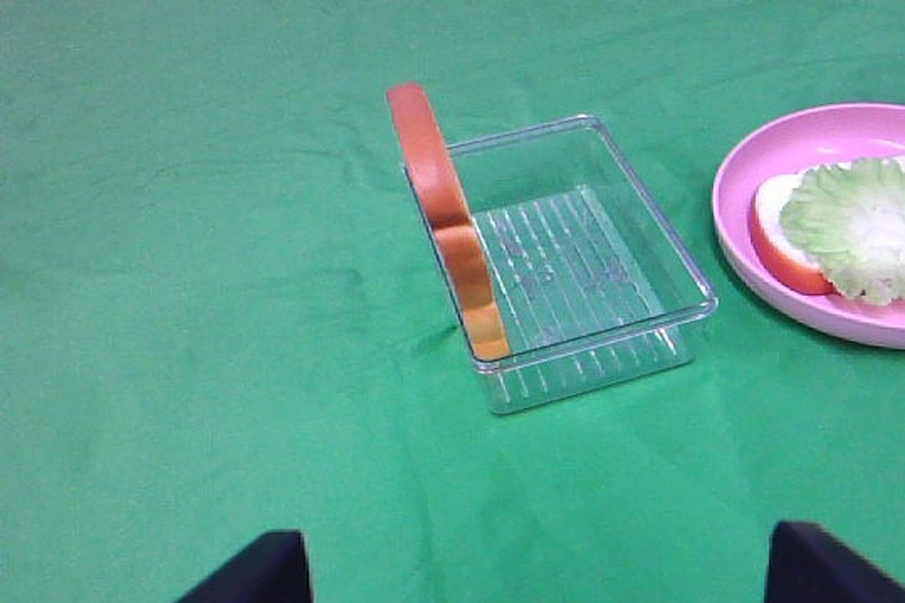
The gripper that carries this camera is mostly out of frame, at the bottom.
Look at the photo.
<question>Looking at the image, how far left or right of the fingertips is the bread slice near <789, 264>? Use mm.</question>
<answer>154 millimeters right</answer>
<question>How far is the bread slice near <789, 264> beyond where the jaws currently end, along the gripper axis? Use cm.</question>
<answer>36.9 centimeters</answer>
